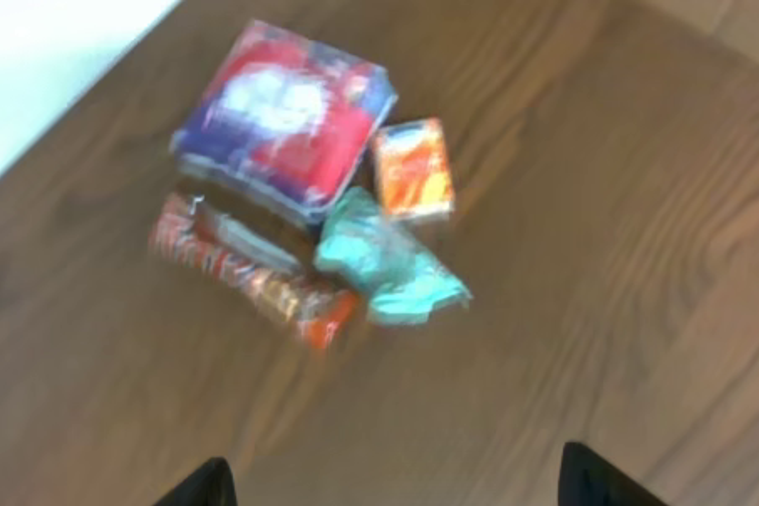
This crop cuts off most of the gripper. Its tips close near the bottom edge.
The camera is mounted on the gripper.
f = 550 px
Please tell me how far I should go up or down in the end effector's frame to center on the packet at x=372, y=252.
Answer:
down by 0.061 m
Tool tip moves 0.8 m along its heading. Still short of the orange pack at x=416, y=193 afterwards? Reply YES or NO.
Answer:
NO
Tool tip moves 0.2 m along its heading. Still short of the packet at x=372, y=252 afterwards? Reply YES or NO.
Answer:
YES
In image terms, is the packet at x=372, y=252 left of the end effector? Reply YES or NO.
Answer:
YES
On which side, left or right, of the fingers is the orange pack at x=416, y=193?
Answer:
right
